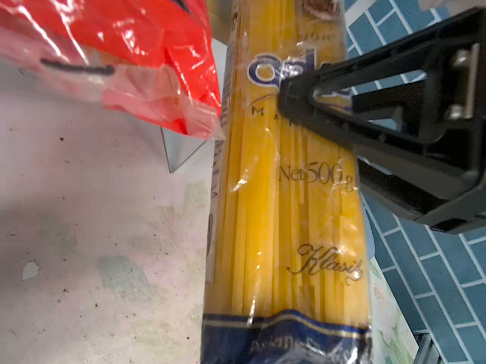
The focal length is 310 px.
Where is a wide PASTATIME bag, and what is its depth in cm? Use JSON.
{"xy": [285, 304], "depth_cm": 11.6}
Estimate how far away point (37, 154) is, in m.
0.242
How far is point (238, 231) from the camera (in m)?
0.123
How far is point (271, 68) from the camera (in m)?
0.149
